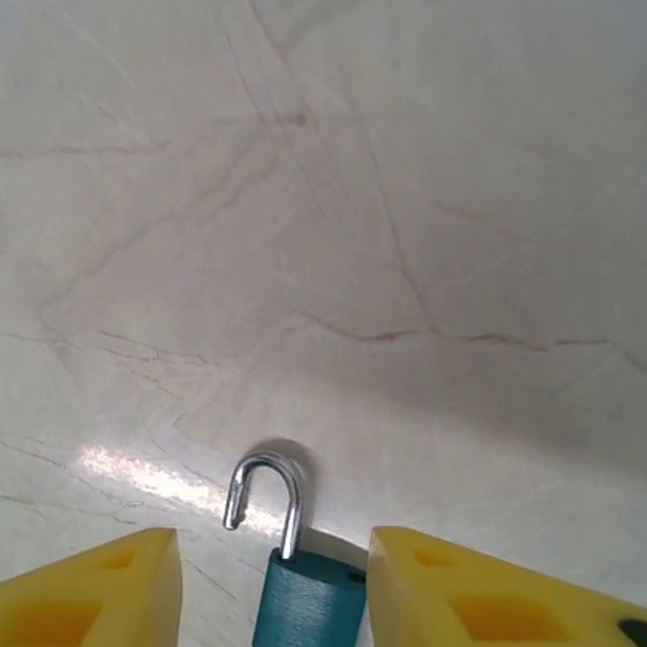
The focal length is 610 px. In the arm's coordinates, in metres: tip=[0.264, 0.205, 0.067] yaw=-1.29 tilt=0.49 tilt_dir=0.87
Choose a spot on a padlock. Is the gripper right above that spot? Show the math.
Padlock: pixel (309, 615)
Where the gripper would land: (338, 461)
Offset right in the picture ≈ -0.006 m
Offset up in the picture ≈ -0.035 m
Picture right, in the arm's axes = (cos(yaw), sin(yaw)) = (cos(-1.29), sin(-1.29)) = (0.277, -0.961)
Picture up, in the arm's axes = (-sin(yaw), cos(yaw)) = (0.961, 0.277)
Move = offset right × picture right + offset up × picture up = -0.006 × (0.277, -0.961) + (-0.035) × (0.961, 0.277) = (-0.035, -0.004) m
Goal = tip + move = (0.264, 0.205) + (-0.035, -0.004) = (0.229, 0.201) m
Distance to move = √((-0.035)² + (-0.004)²) = 0.035 m
Lined up (within 0.02 m)? 0.035 ≥ 0.02, so no
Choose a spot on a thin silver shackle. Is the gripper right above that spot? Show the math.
Thin silver shackle: pixel (273, 495)
Where the gripper would land: (338, 461)
Offset right in the picture ≈ -0.018 m
Offset up in the picture ≈ -0.011 m
Picture right, in the arm's axes = (cos(yaw), sin(yaw)) = (cos(-1.29), sin(-1.29)) = (0.277, -0.961)
Picture up, in the arm's axes = (-sin(yaw), cos(yaw)) = (0.961, 0.277)
Move = offset right × picture right + offset up × picture up = -0.018 × (0.277, -0.961) + (-0.011) × (0.961, 0.277) = (-0.016, 0.014) m
Goal = tip + move = (0.264, 0.205) + (-0.016, 0.014) = (0.248, 0.219) m
Distance to move = √((-0.016)² + 0.014²) = 0.021 m
Lined up (within 0.02 m)? 0.021 ≥ 0.02, so no
